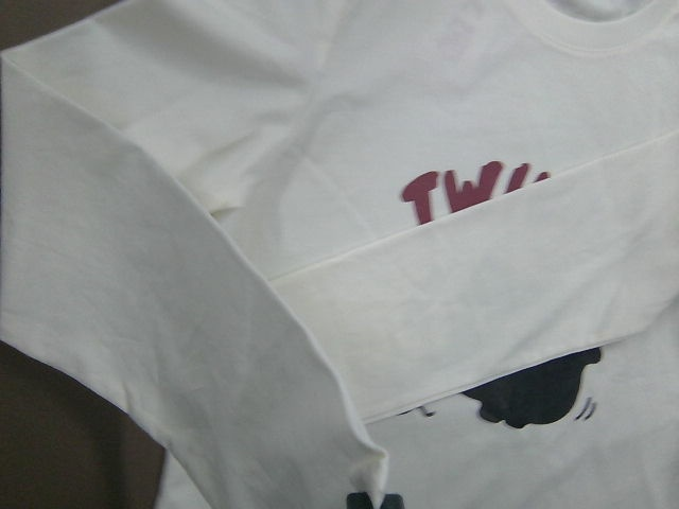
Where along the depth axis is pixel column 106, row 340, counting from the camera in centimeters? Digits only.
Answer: 26.1
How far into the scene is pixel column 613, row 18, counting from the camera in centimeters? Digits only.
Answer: 38.8
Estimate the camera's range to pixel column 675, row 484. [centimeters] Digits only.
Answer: 45.2
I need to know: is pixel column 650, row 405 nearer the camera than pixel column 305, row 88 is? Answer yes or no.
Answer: No.
